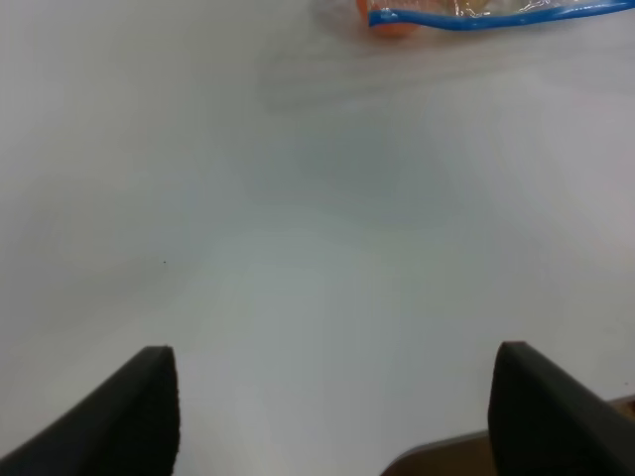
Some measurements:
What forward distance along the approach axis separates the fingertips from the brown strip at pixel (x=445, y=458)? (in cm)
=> 16.5 centimeters.
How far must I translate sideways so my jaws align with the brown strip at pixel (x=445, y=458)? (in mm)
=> Right by 67 millimeters.
